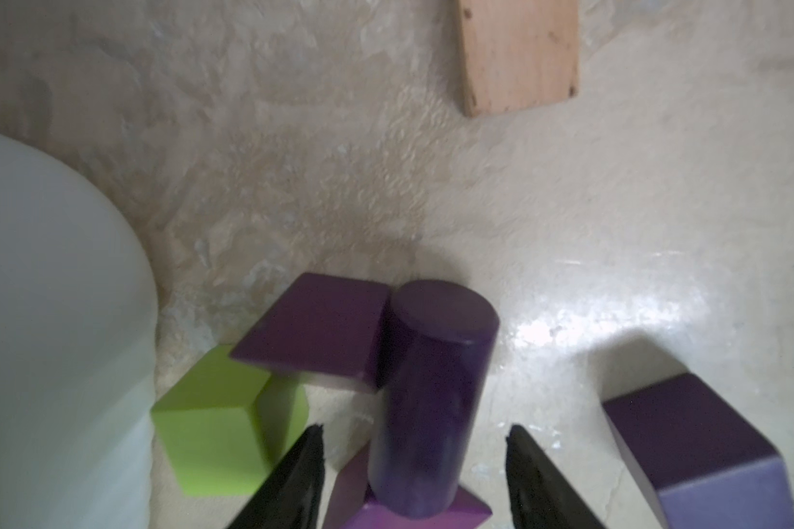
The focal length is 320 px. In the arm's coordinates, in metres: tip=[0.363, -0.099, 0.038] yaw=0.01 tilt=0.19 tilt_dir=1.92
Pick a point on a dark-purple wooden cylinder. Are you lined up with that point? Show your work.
Dark-purple wooden cylinder: pixel (429, 401)
Spot straight below the gripper: (417, 438)
Offset right in the image ≈ 0.004 m
Offset up in the image ≈ 0.020 m
Image right, in the arm's axes = (cos(yaw), sin(yaw)) = (cos(0.01), sin(0.01)) = (1.000, 0.010)
Image up, in the arm's axes = (-sin(yaw), cos(yaw)) = (-0.010, 1.000)
Move = offset right × image right + offset up × image up = 0.004 × (1.000, 0.010) + 0.020 × (-0.010, 1.000) = (0.004, 0.020) m
Target = tip + move = (0.363, -0.099) + (0.004, 0.020) = (0.367, -0.079) m
Distance to move = √(0.004² + 0.020²) = 0.02040 m
Lined up (within 0.02 m)? 0.02040 ≥ 0.02, so no
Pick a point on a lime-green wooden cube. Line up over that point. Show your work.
Lime-green wooden cube: pixel (210, 436)
Spot straight below the gripper: (417, 438)
Offset right in the image ≈ -0.056 m
Offset up in the image ≈ 0.007 m
Image right, in the arm's axes = (cos(yaw), sin(yaw)) = (cos(0.01), sin(0.01)) = (1.000, 0.010)
Image up, in the arm's axes = (-sin(yaw), cos(yaw)) = (-0.010, 1.000)
Move = offset right × image right + offset up × image up = -0.056 × (1.000, 0.010) + 0.007 × (-0.010, 1.000) = (-0.056, 0.006) m
Target = tip + move = (0.363, -0.099) + (-0.056, 0.006) = (0.307, -0.093) m
Distance to move = √((-0.056)² + 0.006²) = 0.056 m
Lined up to begin with (within 0.02 m)? 0.056 ≥ 0.02, so no
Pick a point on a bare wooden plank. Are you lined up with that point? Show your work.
Bare wooden plank: pixel (517, 41)
Spot straight below the gripper: (417, 438)
Offset right in the image ≈ 0.022 m
Offset up in the image ≈ 0.098 m
Image right, in the arm's axes = (cos(yaw), sin(yaw)) = (cos(0.01), sin(0.01)) = (1.000, 0.010)
Image up, in the arm's axes = (-sin(yaw), cos(yaw)) = (-0.010, 1.000)
Move = offset right × image right + offset up × image up = 0.022 × (1.000, 0.010) + 0.098 × (-0.010, 1.000) = (0.021, 0.098) m
Target = tip + move = (0.363, -0.099) + (0.021, 0.098) = (0.384, -0.001) m
Distance to move = √(0.021² + 0.098²) = 0.100 m
Lined up (within 0.02 m)? 0.100 ≥ 0.02, so no
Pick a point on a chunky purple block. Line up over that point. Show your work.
Chunky purple block: pixel (694, 451)
Spot straight below the gripper: (417, 438)
Offset right in the image ≈ 0.076 m
Offset up in the image ≈ 0.003 m
Image right, in the arm's axes = (cos(yaw), sin(yaw)) = (cos(0.01), sin(0.01)) = (1.000, 0.010)
Image up, in the arm's axes = (-sin(yaw), cos(yaw)) = (-0.010, 1.000)
Move = offset right × image right + offset up × image up = 0.076 × (1.000, 0.010) + 0.003 × (-0.010, 1.000) = (0.076, 0.004) m
Target = tip + move = (0.363, -0.099) + (0.076, 0.004) = (0.439, -0.095) m
Distance to move = √(0.076² + 0.004²) = 0.076 m
Lined up to begin with (within 0.02 m)? 0.076 ≥ 0.02, so no
